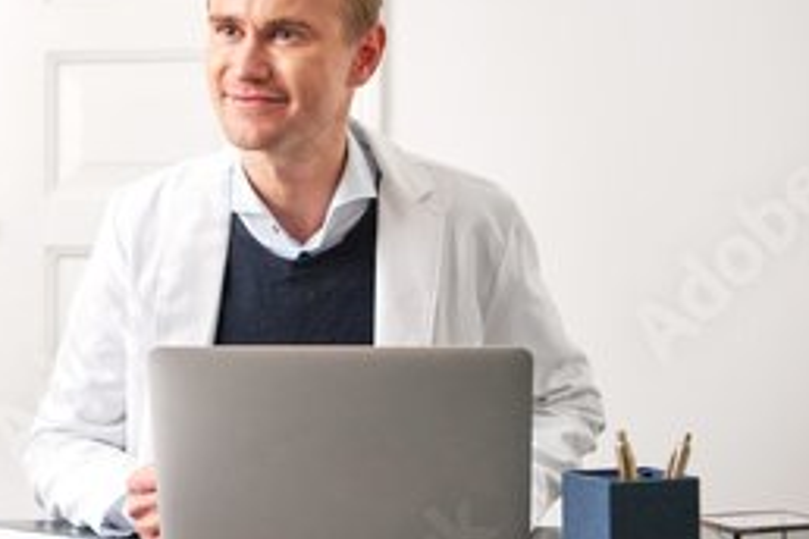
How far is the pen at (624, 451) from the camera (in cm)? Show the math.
Edge pixels: (623, 429), (628, 481)
True size parallel to the image plane ≈ 4.6 cm
Size in the image = √((628 - 623)² + (481 - 429)²) = 52 px
Focal length ≈ 1380 px
Distance = focal length × true size / size in the image = 1380 × 4.6 / 52 = 122.1 cm
